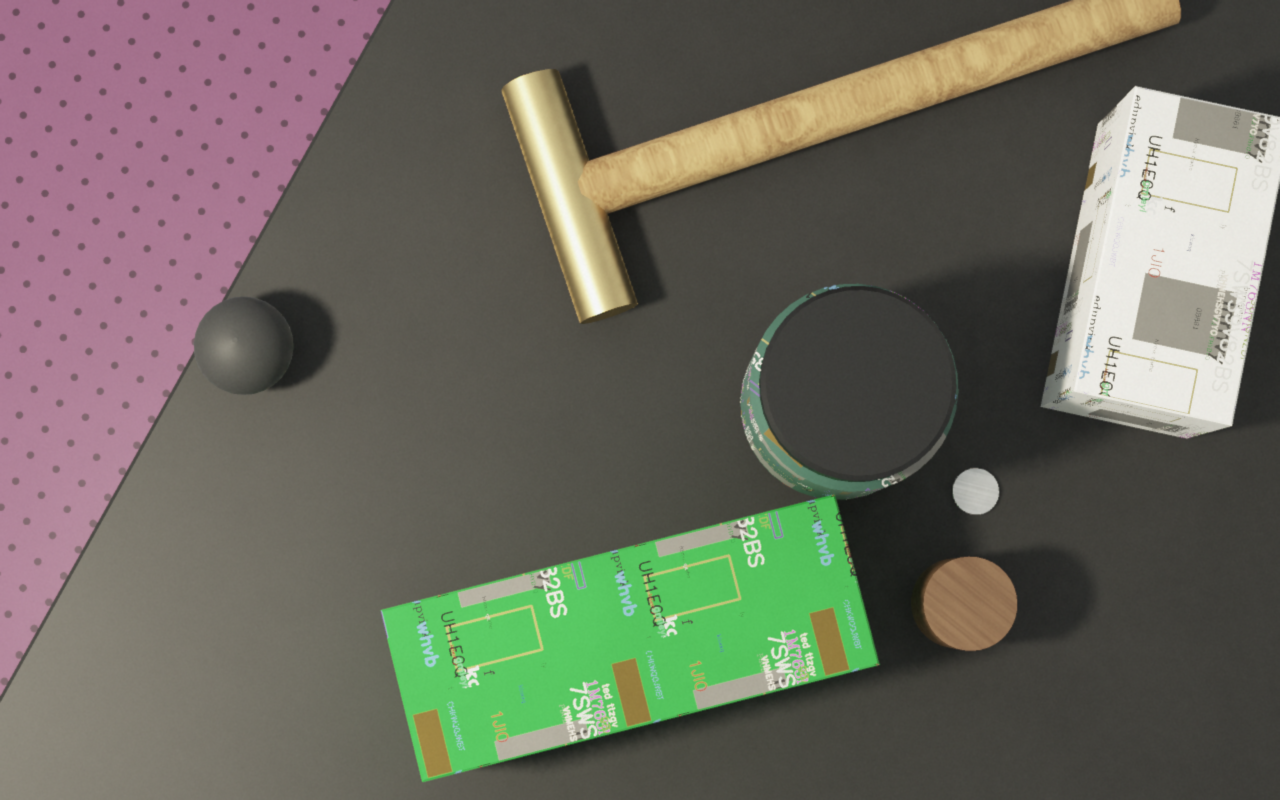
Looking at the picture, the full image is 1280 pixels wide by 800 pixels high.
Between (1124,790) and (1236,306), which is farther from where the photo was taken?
(1124,790)

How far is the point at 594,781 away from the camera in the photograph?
3.186 feet

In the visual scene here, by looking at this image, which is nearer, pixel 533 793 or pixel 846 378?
pixel 846 378

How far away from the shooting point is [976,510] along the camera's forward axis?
3.214 ft

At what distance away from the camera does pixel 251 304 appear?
3.133 ft

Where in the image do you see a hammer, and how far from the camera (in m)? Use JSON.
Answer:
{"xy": [774, 128], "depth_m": 0.971}

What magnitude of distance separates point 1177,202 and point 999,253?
99mm

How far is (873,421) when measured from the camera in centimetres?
87.8

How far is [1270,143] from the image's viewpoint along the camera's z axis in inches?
36.16

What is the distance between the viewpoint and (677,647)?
0.907 meters

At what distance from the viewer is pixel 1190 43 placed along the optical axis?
100.0cm

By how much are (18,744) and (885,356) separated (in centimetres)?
41.7

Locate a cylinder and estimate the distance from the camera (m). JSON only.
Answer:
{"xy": [964, 603], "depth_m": 0.935}

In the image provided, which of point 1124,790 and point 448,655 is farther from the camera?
point 1124,790

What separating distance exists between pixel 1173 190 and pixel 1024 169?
0.093m

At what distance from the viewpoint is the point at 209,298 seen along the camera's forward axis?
1.911m

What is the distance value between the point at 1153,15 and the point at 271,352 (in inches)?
16.27

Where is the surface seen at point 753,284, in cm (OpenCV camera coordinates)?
(5.1, -5.2, 99.0)

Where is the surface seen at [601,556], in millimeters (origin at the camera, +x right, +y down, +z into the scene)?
(-16, 64, 910)
